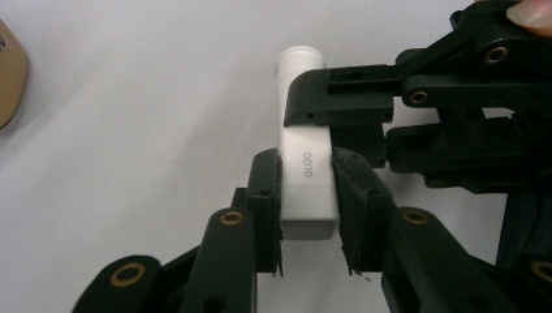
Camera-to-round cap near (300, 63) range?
About 11.1 cm.
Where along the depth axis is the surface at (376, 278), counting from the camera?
About 16.8 cm.
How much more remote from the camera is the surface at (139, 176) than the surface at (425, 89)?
About 7.9 cm.
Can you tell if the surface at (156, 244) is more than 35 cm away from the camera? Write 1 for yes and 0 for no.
0
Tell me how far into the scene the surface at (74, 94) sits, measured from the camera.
About 18.5 cm.
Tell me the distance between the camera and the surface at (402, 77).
About 9.7 cm.
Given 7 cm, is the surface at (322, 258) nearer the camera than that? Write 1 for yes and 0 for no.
0
